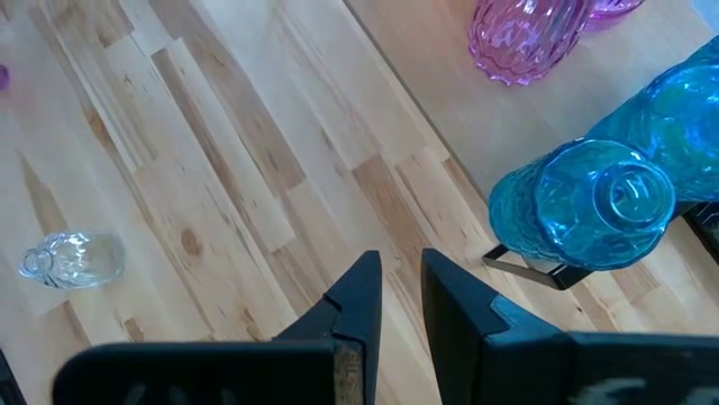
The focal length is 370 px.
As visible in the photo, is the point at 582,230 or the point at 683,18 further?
the point at 683,18

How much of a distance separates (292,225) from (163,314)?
0.583ft

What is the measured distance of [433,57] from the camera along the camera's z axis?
263 mm

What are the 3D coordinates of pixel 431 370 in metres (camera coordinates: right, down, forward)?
(0.070, 0.179, 0.386)

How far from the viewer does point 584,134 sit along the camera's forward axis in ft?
0.826

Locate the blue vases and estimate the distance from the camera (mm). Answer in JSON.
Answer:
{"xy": [595, 203], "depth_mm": 147}

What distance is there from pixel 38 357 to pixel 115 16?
0.409m

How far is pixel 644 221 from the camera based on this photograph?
14.4 cm

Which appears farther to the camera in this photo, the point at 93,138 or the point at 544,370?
the point at 93,138

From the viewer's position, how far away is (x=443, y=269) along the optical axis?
89 millimetres

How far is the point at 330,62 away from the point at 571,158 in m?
0.323

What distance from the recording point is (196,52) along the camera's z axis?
431 millimetres

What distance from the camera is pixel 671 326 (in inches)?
14.78

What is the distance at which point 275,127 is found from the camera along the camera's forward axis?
418 millimetres

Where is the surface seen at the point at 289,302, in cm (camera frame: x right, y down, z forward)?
(-8.5, 11.0, 40.1)

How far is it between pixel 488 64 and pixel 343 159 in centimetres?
20.1

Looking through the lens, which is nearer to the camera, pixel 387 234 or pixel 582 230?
pixel 582 230

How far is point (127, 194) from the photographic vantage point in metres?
0.422
